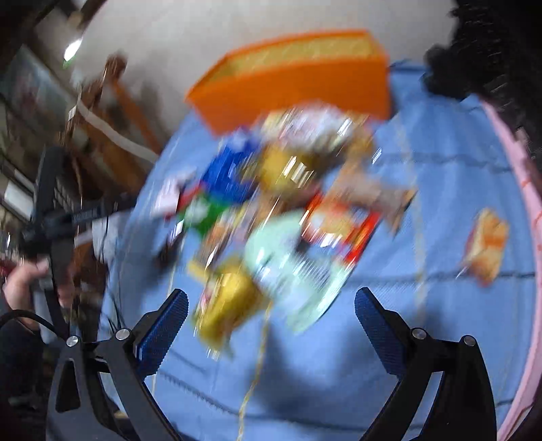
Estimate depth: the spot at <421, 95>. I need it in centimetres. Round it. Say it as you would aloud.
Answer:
twenty-six centimetres
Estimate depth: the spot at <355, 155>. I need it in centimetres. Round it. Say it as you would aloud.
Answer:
twenty-three centimetres
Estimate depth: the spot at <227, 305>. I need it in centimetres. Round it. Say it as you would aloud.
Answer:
twenty centimetres
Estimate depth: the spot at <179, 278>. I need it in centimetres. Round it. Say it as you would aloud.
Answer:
twenty-eight centimetres
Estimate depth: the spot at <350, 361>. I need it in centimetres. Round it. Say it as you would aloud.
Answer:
seventeen centimetres
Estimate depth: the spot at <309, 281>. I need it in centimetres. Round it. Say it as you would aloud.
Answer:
nineteen centimetres
